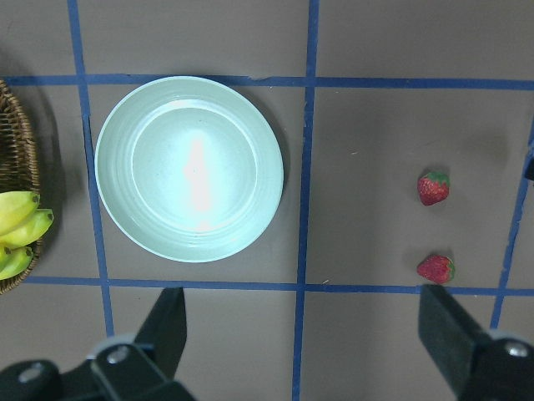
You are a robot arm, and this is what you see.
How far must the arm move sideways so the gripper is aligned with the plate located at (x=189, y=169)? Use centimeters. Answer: Left by 10.9 cm
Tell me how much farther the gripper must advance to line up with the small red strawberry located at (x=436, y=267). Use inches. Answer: Roughly 10.5 in
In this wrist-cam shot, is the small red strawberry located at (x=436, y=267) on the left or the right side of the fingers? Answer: Right
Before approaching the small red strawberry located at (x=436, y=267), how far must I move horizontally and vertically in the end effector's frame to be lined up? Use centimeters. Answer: Right by 16.5 cm, down by 9.4 cm
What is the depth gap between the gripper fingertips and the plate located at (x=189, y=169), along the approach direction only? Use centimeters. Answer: Roughly 27.3 cm
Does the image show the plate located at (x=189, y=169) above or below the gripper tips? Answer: Above
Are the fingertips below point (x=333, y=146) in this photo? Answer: Yes
